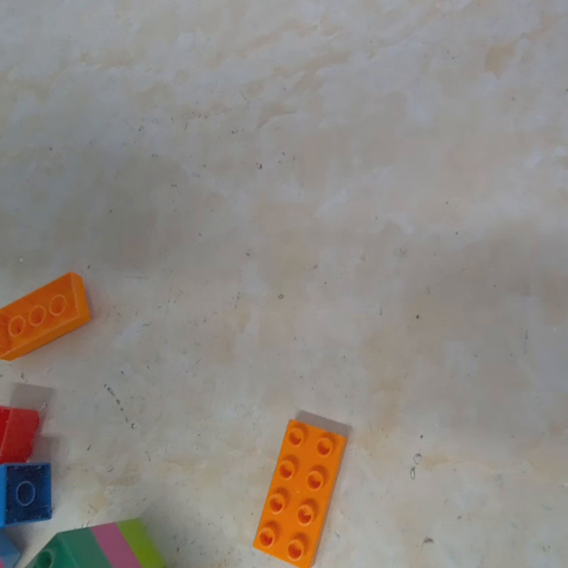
If a vertical line is drawn on the image halfway between the blue square brick at [13, 485] and the studs-up orange long brick at [315, 447], is the blue square brick at [13, 485] to its left or right?
Left
If a line-scan sensor read this frame column by column starting from the left edge, which would it capture first, the studs-up orange long brick at [315, 447] or the blue square brick at [13, 485]?
The blue square brick
